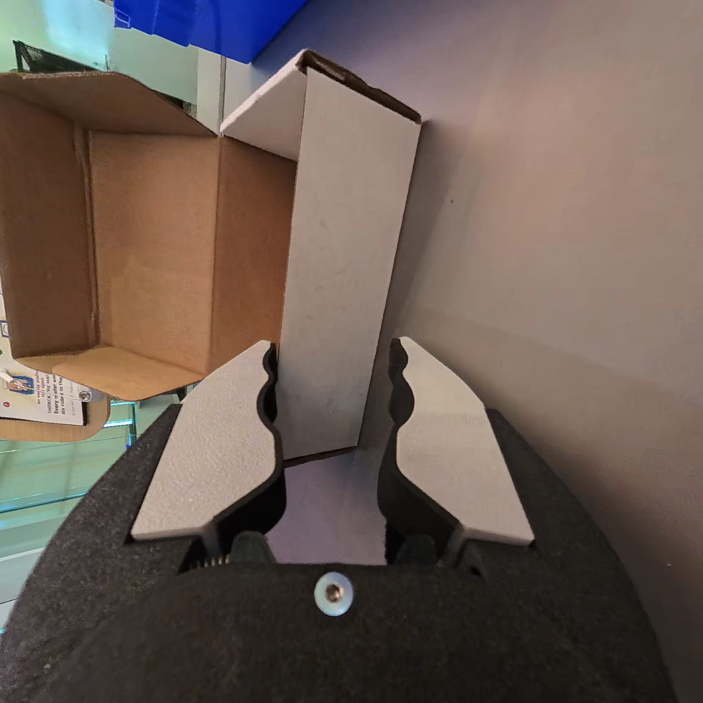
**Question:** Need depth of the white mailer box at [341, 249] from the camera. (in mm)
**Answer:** About 129 mm

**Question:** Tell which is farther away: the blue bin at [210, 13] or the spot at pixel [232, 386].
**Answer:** The blue bin at [210, 13]

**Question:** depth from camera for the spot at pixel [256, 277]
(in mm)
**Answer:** About 216 mm

